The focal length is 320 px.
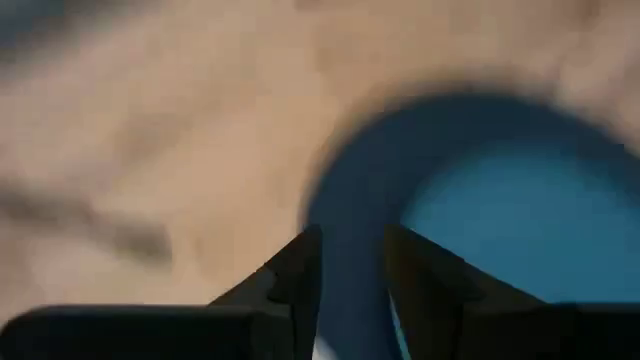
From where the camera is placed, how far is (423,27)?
16.95 inches

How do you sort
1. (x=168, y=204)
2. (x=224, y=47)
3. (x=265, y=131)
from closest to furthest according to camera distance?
(x=168, y=204) → (x=265, y=131) → (x=224, y=47)

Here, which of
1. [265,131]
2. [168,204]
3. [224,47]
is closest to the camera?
[168,204]

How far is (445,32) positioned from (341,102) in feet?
0.60

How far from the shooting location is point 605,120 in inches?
15.08

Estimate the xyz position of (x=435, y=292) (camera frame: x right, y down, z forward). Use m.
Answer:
(0.023, 0.022, 0.065)

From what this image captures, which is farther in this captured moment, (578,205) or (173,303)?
(578,205)

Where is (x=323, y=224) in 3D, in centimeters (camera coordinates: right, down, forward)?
(0.1, 4.0, 31.8)

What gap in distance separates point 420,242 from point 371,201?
0.24 meters

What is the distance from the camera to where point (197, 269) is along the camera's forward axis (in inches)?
11.76

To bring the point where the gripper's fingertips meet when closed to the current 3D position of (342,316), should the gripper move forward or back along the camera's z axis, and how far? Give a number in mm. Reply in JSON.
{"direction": "forward", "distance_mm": 176}

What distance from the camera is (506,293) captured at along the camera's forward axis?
0.204 ft

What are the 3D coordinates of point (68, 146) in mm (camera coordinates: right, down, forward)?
(-272, -40, 343)

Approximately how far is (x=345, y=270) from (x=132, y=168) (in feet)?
0.80

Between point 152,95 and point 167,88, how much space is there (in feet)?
0.06

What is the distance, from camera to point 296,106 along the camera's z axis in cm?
37.4

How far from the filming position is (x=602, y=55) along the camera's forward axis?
1.391 feet

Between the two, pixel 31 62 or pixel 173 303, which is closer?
pixel 173 303

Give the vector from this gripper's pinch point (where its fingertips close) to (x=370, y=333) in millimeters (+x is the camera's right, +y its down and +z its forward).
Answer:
(31, 112, 172)

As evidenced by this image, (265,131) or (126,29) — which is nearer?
(265,131)

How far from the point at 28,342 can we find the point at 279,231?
28.2 centimetres

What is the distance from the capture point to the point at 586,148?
1.200 feet

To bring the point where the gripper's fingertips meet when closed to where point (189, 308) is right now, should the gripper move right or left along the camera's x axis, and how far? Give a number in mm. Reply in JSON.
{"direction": "left", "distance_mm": 25}

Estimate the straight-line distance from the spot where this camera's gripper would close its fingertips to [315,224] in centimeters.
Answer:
21.0

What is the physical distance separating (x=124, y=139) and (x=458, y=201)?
36.2 centimetres

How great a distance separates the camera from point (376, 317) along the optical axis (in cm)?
28.7

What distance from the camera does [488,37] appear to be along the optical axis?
0.43m
